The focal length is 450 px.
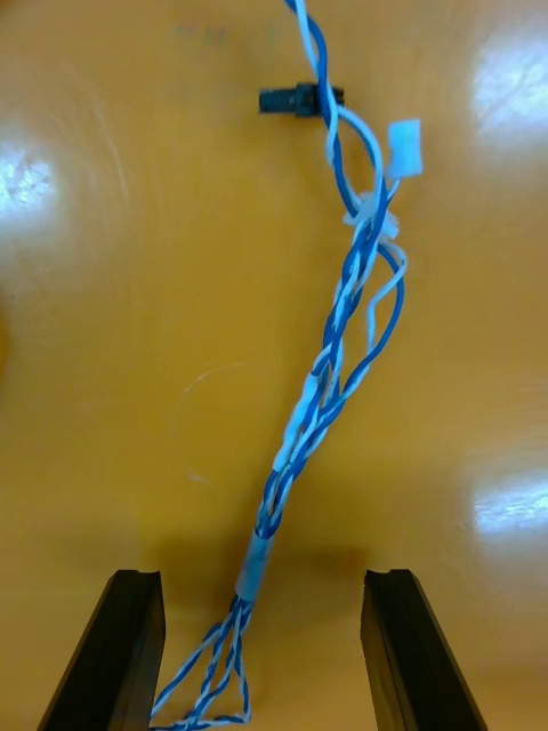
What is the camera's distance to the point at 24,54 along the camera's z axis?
0.245ft

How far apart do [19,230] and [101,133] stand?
0.024 m

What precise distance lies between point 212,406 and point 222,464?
14mm

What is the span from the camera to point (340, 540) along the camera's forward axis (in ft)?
0.351

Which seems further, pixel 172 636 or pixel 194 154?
pixel 172 636

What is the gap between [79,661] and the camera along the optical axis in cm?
7.7

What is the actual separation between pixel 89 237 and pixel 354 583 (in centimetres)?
10.0

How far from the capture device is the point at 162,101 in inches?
3.03

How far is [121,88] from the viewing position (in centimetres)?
7.6

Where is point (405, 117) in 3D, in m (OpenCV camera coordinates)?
(0.025, -0.043, 0.078)

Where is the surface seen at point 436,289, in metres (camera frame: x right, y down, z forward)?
(0.034, -0.015, 0.088)

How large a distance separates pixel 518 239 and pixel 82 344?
87 millimetres

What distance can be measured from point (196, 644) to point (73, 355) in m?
0.083

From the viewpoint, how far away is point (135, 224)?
84mm

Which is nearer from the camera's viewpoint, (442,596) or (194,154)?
(194,154)

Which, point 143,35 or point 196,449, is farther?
point 196,449

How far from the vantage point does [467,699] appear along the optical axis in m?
0.071

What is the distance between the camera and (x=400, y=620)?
8.6cm

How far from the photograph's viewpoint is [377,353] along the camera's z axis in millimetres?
90

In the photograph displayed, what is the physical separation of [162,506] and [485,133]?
0.100 meters

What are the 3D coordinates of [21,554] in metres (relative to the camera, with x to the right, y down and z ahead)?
(-0.059, 0.046, 0.109)
